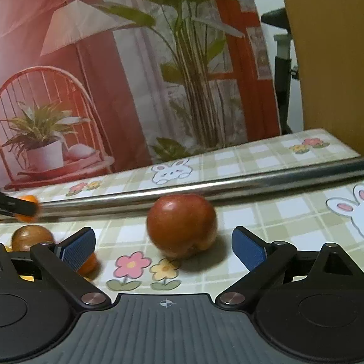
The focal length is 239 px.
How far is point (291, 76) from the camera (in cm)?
73.2
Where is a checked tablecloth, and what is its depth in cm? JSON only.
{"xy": [285, 222], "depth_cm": 23.1}
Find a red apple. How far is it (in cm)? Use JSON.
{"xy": [182, 225], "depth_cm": 20.8}
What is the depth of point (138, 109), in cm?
63.0
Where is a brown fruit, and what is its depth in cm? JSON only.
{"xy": [29, 237], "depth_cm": 23.7}
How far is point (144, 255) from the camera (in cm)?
25.2
